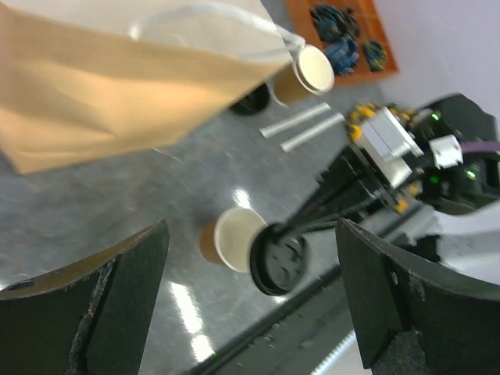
Is 10 inches more than the distance from the fingertips to the black lid at 278,263? (yes/no)

yes

